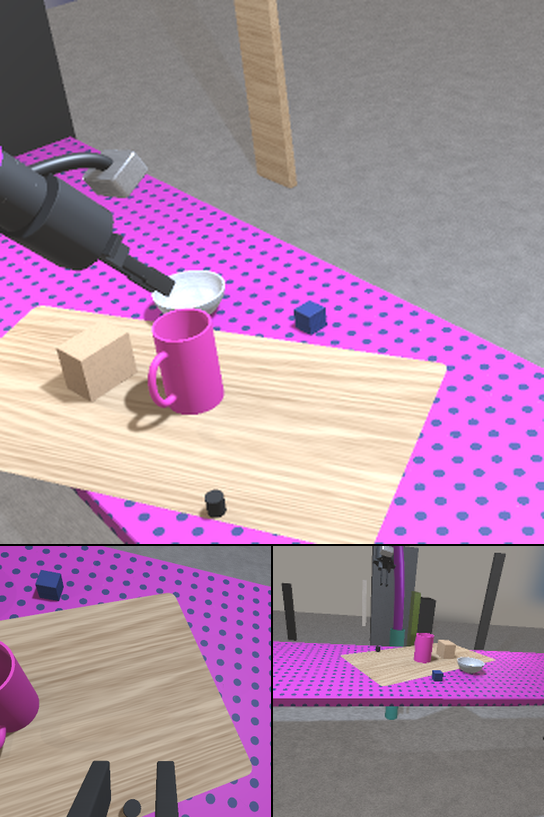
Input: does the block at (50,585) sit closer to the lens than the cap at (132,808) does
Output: No.
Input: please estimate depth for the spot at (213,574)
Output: About 54.4 centimetres.
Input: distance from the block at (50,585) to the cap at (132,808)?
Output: About 34.4 centimetres.
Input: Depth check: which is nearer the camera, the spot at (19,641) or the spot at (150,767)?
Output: The spot at (150,767).
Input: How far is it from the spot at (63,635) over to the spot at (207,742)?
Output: About 27.0 centimetres.
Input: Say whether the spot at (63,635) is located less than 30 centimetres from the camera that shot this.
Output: No.
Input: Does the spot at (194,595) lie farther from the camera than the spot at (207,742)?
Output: Yes.
